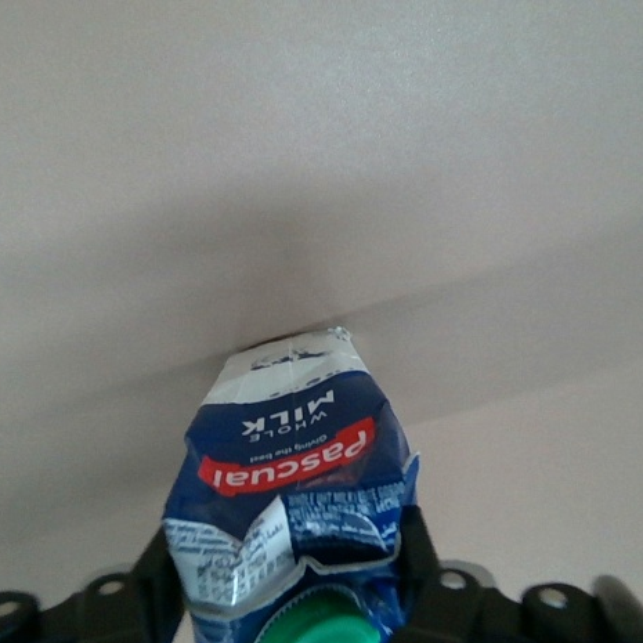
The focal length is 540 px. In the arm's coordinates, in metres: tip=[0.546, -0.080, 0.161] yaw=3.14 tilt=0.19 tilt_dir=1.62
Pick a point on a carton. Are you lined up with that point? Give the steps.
Carton: pixel (295, 477)
Spot straight below the gripper: (295, 528)
Offset right in the image ≈ 0.000 m
Offset up in the image ≈ 0.021 m
Image right, in the arm's axes = (cos(yaw), sin(yaw)) = (cos(3.14), sin(3.14)) = (-1.000, 0.002)
Image up, in the arm's axes = (-sin(yaw), cos(yaw)) = (-0.002, -1.000)
Move = offset right · image right + offset up · image up = 0.000 · (-1.000, 0.002) + 0.021 · (-0.002, -1.000) = (0.000, -0.021) m
New position = tip + move = (0.546, -0.080) + (0.000, -0.021) = (0.546, -0.101) m
Distance to move = √(0.000² + (-0.021)²) = 0.021 m
Lined up (within 0.02 m)? 0.021 ≥ 0.02, so no
